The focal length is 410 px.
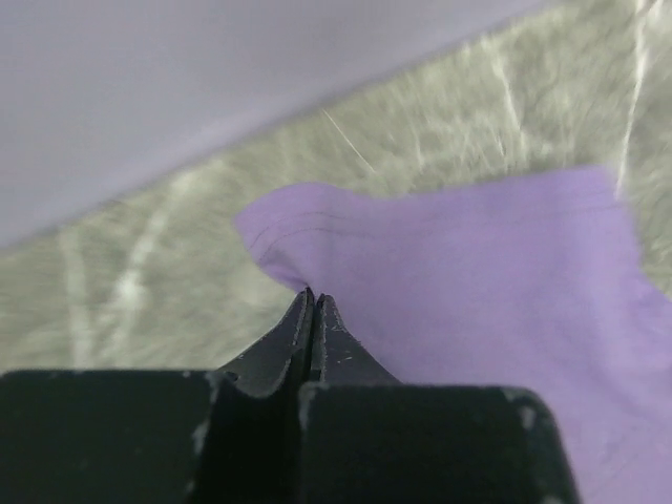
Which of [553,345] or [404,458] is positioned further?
[553,345]

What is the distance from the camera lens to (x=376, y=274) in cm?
19.1

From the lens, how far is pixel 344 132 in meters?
0.20

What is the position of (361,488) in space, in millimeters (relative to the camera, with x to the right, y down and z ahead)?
(2, 16, 29)

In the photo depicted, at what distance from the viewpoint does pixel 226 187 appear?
0.651 feet

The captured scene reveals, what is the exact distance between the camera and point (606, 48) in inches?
7.62

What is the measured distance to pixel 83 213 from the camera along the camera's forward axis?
0.661 feet

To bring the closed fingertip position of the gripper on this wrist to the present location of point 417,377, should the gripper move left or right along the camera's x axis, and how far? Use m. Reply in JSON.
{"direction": "right", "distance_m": 0.043}

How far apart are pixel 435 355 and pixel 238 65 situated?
167mm

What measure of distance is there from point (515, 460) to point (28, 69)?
10.24 inches

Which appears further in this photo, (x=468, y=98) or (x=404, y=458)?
(x=468, y=98)

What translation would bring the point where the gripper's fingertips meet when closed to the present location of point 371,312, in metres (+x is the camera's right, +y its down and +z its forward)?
(0.023, 0.009, 0.040)

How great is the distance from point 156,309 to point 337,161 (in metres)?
0.11

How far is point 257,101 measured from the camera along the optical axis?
0.20 meters

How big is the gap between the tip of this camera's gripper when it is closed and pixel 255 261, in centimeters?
5.6

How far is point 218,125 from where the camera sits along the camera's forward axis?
0.651 ft

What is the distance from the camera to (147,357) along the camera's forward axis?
0.633 ft

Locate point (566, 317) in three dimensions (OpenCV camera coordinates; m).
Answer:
(0.103, 0.028, 0.181)

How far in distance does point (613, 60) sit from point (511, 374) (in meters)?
0.16

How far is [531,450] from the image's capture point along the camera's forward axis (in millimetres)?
30

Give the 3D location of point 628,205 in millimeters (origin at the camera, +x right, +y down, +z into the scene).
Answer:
(135, -23, 187)

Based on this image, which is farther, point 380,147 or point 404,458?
point 380,147

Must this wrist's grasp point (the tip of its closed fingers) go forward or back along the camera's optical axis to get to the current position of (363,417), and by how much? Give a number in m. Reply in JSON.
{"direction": "back", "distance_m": 0.118}

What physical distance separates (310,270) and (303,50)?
0.11 m

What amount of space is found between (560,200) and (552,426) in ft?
0.60
